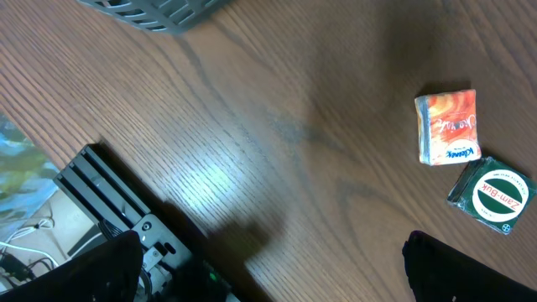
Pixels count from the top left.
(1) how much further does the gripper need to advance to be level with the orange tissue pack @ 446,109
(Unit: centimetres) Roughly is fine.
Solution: About 19 cm
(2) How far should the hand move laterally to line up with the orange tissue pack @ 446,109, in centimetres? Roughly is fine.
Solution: 18 cm right
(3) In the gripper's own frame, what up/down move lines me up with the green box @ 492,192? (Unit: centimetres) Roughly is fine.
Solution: 9 cm down
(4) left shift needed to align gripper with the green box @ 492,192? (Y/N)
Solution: N
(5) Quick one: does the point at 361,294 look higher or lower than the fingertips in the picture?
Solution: Lower
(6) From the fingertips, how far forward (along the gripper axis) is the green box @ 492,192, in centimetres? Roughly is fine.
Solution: About 16 cm
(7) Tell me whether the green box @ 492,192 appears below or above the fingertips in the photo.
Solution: Above
